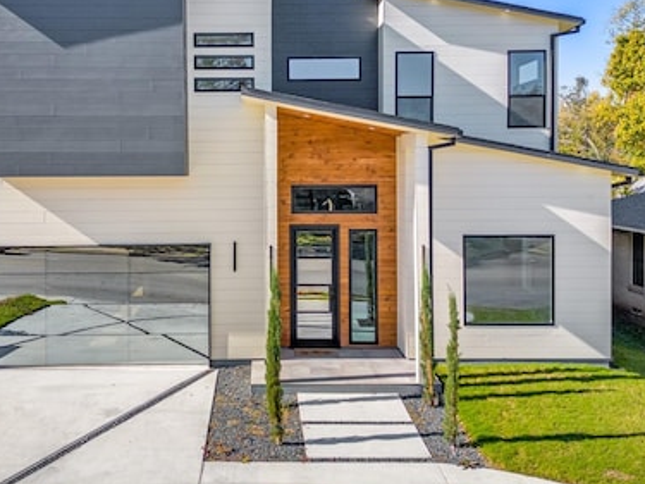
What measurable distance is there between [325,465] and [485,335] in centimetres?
431

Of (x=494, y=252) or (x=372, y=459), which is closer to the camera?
(x=372, y=459)

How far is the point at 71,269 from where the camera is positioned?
31.5 feet

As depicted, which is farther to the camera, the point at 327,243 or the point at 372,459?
the point at 327,243

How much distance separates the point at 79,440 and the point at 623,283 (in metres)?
13.1

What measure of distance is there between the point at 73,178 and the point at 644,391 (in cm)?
918

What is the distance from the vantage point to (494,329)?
32.9ft

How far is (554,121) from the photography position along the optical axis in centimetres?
1129

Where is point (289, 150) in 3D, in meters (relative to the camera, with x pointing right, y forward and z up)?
(-0.59, 10.21, 1.62)

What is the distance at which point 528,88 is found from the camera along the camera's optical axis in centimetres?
1115

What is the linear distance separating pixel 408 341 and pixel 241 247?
3.13m

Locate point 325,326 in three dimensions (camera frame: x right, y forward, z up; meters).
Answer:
(0.03, 10.52, -1.45)

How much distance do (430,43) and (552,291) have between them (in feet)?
15.8

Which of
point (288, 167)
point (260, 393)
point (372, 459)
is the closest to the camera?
point (372, 459)

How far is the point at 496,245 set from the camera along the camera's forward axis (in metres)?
9.87

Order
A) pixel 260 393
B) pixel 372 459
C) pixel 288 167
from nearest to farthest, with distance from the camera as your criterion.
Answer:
pixel 372 459
pixel 260 393
pixel 288 167

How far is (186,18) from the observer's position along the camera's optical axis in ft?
30.3

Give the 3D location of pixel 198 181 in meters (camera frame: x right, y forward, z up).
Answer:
(-2.09, 9.63, 1.02)

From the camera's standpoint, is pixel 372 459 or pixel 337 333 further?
pixel 337 333

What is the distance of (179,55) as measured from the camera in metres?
8.88

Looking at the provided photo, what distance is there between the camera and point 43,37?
8.54 meters

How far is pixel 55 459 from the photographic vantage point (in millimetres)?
6635

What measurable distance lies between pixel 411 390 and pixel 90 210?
5.80m
